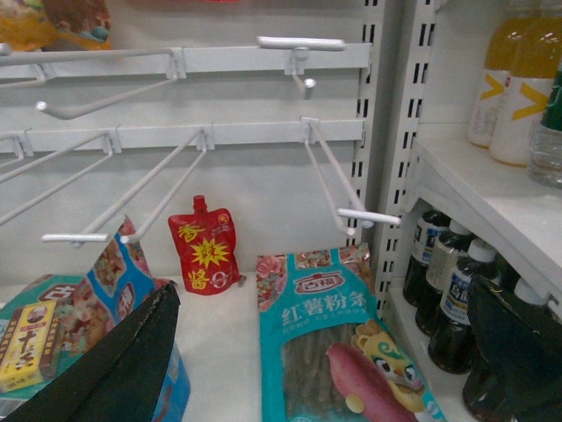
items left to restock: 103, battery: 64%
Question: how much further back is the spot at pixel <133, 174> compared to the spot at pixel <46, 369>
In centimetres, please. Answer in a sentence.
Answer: The difference in camera distance, the spot at pixel <133, 174> minus the spot at pixel <46, 369>, is 14.9 cm.

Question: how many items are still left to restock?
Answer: 103 items

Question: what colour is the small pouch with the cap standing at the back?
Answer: it's red with a yellow burst on the front.

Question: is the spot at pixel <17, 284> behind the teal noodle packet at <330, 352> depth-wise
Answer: yes

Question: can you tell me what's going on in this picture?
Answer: it's a close view of a white store shelf with empty display hooks, a few food packets at the bottom, and bottles on the right, with dark gripper fingers at the lower edges.

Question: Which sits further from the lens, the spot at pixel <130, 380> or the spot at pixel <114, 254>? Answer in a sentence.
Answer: Between the spot at pixel <114, 254> and the spot at pixel <130, 380>, the greater distance from the camera belongs to the spot at pixel <114, 254>.

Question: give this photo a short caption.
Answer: a gripper reaching toward packets on a nearly empty shop display.

